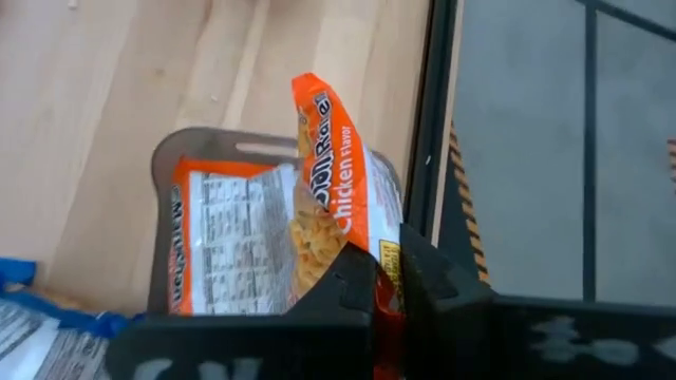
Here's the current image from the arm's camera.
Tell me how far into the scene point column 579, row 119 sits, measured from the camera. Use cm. About 148.3 centimetres.
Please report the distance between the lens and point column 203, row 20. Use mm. It's about 271 millimetres away.
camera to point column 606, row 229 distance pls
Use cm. Somewhere near 142.9 centimetres.
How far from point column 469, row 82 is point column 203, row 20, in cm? About 130.5 centimetres, straight-line.
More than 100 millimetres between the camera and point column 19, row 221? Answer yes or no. yes
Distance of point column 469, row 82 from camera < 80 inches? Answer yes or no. yes
